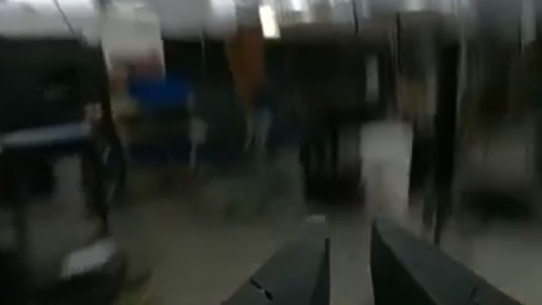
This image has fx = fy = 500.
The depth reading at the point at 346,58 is 4.47 metres.
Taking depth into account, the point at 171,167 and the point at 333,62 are 1.72 metres apart.
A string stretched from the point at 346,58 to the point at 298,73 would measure 0.45 metres.
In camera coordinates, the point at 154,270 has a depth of 3.35 metres.
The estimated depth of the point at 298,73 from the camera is 4.53 metres.
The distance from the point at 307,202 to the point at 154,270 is 1.62 metres.
